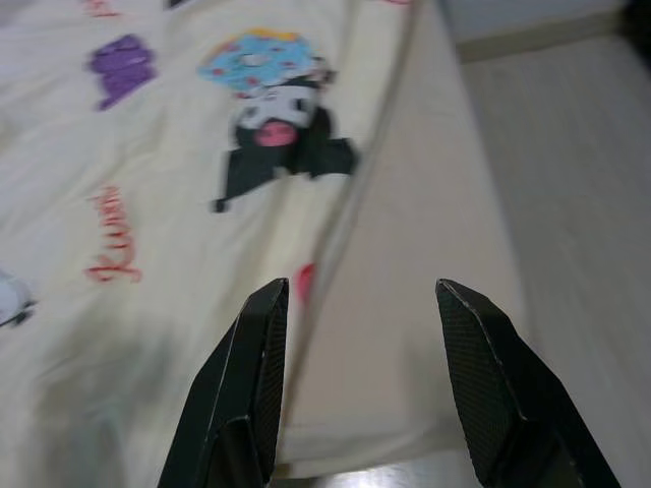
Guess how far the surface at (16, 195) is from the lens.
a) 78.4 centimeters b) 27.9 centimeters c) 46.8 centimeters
c) 46.8 centimeters
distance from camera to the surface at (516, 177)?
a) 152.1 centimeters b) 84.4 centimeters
b) 84.4 centimeters
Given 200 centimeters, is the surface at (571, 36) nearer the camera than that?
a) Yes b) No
a) Yes
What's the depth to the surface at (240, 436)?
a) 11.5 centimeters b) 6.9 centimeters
b) 6.9 centimeters
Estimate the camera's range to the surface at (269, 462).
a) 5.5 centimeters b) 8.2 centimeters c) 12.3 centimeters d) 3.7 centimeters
b) 8.2 centimeters
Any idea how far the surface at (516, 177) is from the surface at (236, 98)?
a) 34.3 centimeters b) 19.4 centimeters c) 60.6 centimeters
c) 60.6 centimeters
